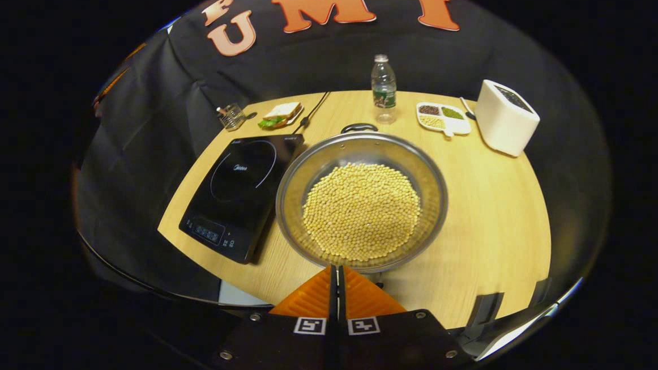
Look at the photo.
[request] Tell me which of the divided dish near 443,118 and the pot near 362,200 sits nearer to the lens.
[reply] the pot
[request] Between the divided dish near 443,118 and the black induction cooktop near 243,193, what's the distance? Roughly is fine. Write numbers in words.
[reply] twenty-two inches
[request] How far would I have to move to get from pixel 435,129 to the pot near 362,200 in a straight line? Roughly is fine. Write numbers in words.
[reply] twelve inches
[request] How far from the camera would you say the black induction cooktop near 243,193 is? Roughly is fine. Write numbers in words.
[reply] thirteen inches
